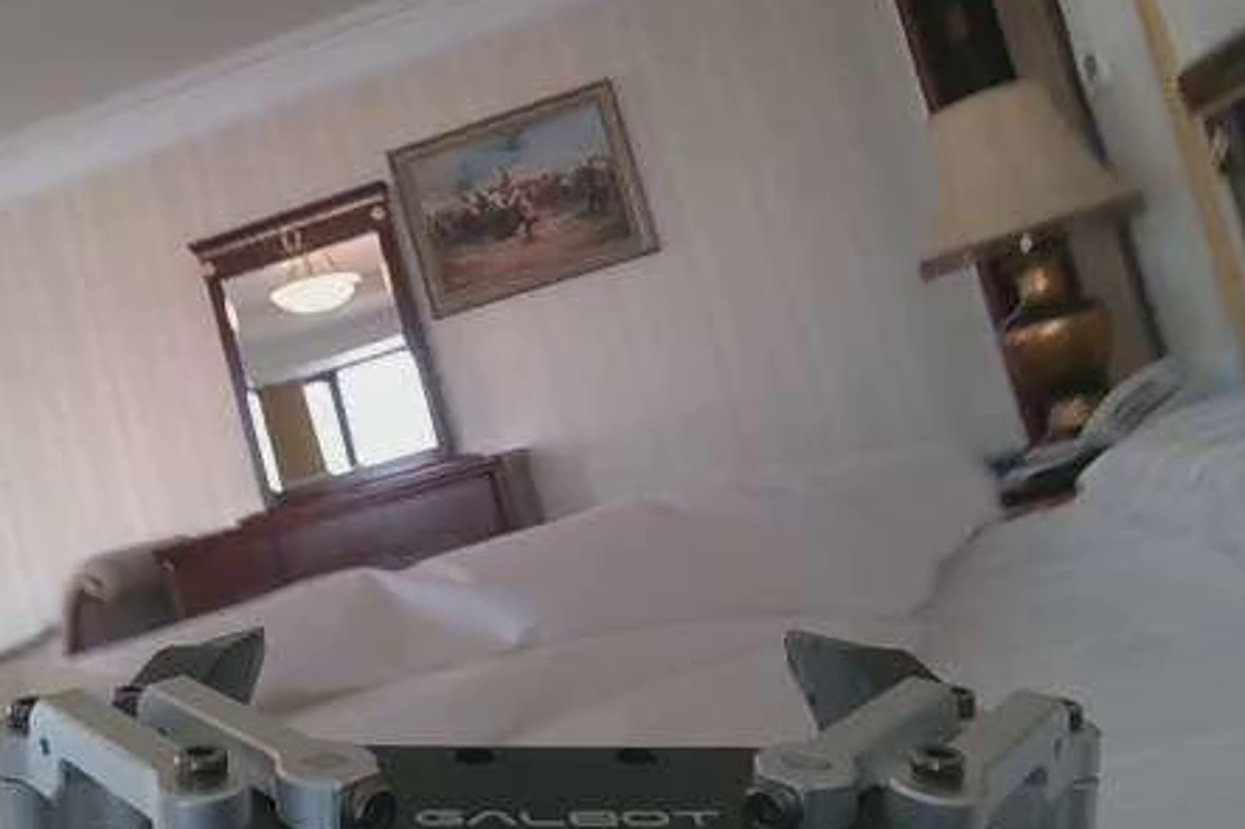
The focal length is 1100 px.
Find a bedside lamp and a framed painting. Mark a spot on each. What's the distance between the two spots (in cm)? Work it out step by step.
Bedside lamp: at (1024, 178), depth: about 213.7 cm
Framed painting: at (524, 200), depth: about 371.9 cm
Offset in the image plane: about 93.8 cm
Depth offset = 371.9 - 213.7 = 158.2 cm
Total distance = sqrt(offset in the image plane^2 + depth offset^2) = sqrt(93.8^2 + 158.2^2) = 183.9 cm
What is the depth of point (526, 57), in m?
3.726
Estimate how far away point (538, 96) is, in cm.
371.8
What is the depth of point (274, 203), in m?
3.895
